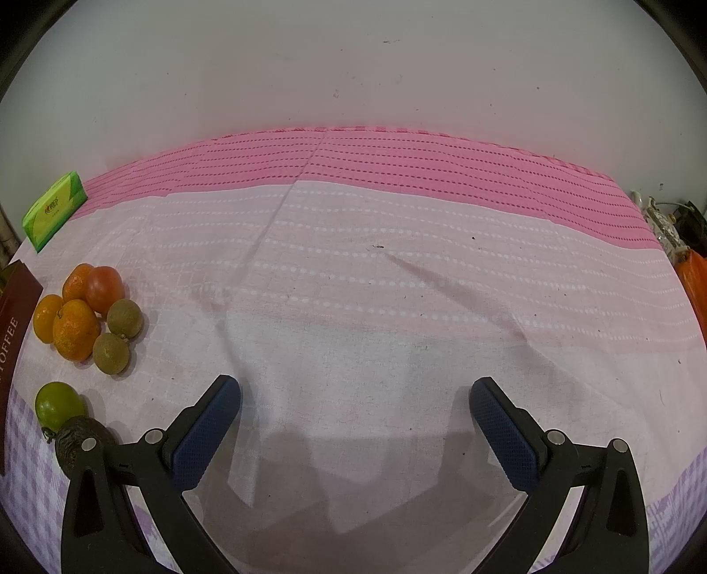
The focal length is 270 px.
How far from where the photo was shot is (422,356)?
0.409 ft

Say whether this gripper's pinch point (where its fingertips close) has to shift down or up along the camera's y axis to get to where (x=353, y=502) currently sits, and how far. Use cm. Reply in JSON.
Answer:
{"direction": "down", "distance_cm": 4.3}

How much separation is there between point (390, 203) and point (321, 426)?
0.159m

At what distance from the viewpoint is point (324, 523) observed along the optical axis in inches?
3.13

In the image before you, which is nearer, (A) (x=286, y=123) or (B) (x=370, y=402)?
(B) (x=370, y=402)

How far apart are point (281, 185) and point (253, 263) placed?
0.093 m

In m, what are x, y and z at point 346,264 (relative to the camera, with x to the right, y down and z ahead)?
(-0.005, -0.020, 0.156)

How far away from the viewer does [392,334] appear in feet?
0.430

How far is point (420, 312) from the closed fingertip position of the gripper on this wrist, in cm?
4.5

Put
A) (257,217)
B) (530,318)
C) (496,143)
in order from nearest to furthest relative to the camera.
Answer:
(530,318)
(257,217)
(496,143)

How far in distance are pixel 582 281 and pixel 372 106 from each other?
0.295 m

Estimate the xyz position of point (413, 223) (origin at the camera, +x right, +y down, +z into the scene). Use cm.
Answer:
(4.1, -5.3, 18.1)

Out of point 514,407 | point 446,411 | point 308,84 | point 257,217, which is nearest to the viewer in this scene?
point 514,407

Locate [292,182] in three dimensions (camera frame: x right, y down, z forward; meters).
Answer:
(-0.053, -0.099, 0.212)

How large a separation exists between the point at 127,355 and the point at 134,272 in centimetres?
8.0

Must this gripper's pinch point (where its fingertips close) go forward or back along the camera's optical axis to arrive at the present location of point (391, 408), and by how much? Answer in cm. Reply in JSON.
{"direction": "back", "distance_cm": 1.9}

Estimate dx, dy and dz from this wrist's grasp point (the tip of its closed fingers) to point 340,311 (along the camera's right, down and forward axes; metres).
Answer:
(-0.008, -0.031, 0.009)

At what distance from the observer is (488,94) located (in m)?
0.237

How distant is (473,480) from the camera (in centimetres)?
8.9

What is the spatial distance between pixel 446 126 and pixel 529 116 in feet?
0.403

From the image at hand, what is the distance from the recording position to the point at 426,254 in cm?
16.3

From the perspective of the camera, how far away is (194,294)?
0.466 ft

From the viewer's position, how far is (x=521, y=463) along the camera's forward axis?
0.060m

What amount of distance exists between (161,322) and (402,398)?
13.8cm

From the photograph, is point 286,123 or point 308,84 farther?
point 286,123

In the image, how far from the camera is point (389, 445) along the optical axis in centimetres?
10.1

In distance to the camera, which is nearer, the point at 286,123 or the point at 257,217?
the point at 257,217
